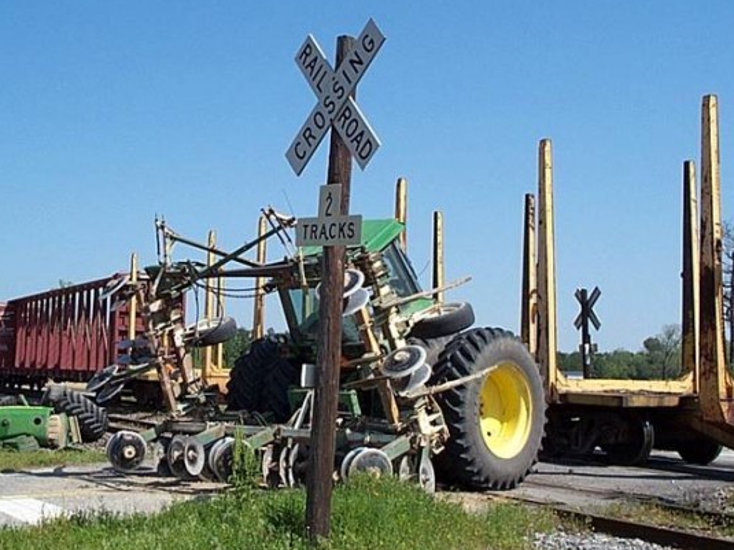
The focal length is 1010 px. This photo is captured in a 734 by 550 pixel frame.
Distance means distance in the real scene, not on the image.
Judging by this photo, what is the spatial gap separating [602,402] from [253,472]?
20.3 ft

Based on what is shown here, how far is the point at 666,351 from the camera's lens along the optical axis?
3538 cm

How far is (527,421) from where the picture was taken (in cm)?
1144

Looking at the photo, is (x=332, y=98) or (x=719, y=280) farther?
(x=719, y=280)

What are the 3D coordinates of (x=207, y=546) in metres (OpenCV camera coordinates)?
(-1.06, 1.81, 6.73)

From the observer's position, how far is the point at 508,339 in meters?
11.1

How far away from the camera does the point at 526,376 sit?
1137cm

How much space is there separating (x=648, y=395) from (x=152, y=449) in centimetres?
654

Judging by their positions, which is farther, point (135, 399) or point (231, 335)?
point (135, 399)

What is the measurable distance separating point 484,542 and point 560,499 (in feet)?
10.6

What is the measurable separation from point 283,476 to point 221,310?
6.13 meters

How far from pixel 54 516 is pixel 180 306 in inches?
178

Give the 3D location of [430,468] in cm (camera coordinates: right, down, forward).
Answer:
(61, 188, 994)

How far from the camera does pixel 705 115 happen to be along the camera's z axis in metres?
13.9

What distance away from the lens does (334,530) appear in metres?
7.24

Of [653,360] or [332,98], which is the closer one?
[332,98]

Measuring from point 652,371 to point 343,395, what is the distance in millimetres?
29603

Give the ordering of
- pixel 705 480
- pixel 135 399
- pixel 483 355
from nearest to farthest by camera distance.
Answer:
pixel 483 355
pixel 705 480
pixel 135 399

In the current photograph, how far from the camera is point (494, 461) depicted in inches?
418

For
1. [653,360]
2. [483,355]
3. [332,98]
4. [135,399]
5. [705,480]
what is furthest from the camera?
[653,360]

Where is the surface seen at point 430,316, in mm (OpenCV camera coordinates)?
(690, 451, 11164)

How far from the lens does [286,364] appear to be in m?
13.2

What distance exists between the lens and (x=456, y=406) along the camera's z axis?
1024 cm
